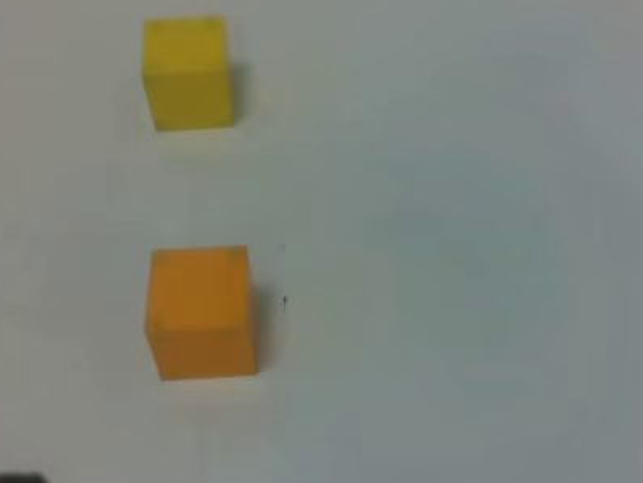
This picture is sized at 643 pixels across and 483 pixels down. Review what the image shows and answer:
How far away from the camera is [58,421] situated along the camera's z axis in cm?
40.4

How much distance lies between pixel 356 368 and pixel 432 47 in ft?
0.720

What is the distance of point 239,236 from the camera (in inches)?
18.35

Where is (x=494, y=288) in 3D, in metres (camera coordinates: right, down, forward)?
(0.079, 0.021, 0.443)

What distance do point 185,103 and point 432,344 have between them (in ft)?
0.585

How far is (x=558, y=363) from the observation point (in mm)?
416

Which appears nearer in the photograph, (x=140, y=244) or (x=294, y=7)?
(x=140, y=244)

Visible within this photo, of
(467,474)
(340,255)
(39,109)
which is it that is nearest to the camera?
(467,474)

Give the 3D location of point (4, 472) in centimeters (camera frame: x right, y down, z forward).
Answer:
(-12.4, 9.1, 39.0)

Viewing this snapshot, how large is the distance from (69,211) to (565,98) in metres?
0.264

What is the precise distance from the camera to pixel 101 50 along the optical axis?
557 mm

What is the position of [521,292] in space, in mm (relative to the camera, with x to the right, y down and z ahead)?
(91, 23, 441)

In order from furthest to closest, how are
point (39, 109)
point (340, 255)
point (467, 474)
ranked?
point (39, 109), point (340, 255), point (467, 474)

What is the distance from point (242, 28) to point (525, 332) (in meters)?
0.254

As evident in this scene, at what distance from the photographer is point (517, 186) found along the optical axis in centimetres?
48.3

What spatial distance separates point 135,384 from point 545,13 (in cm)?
32.5

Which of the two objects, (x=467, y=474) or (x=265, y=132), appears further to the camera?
(x=265, y=132)

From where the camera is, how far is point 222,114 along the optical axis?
505 mm

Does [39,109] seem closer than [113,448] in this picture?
No

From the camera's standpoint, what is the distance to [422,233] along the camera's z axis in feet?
1.525

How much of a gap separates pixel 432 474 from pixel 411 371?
0.048 m

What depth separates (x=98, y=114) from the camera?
1.716 feet

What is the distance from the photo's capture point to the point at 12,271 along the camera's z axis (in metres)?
0.456
